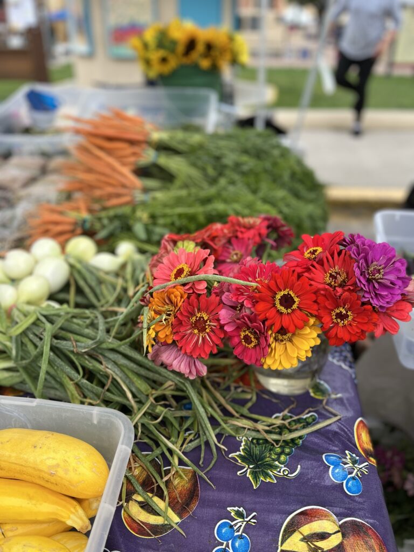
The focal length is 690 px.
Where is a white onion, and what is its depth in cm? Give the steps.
Pixel: (53, 272)
Edges: (41, 260), (65, 284)
Apparent size = sqrt((65 - 41)^2 + (284 - 260)^2) = 34 px
Real size: about 7.2 cm
Distance = focal length * real size / apparent size = 690 * 7.2 / 34 = 146.1 cm
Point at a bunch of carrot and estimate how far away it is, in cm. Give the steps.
Pixel: (60, 221)
Edges: (28, 230), (90, 211)
Apparent size = sqrt((90 - 28)^2 + (230 - 211)^2) = 65 px
Real size: about 15.7 cm
Distance = focal length * real size / apparent size = 690 * 15.7 / 65 = 166.7 cm
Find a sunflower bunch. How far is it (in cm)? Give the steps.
Pixel: (187, 47)
Edges: (133, 47), (247, 47)
Apparent size = 247 - 133 = 114 px
Real size: about 43.6 cm
Distance = focal length * real size / apparent size = 690 * 43.6 / 114 = 263.9 cm
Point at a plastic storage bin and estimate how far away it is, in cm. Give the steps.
Pixel: (158, 105)
Edges: (83, 99), (216, 110)
Apparent size = sqrt((216 - 83)^2 + (110 - 99)^2) = 133 px
Real size: about 49.7 cm
Distance = focal length * real size / apparent size = 690 * 49.7 / 133 = 257.8 cm
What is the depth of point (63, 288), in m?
1.484
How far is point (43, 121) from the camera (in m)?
2.447
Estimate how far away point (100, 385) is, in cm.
129.2
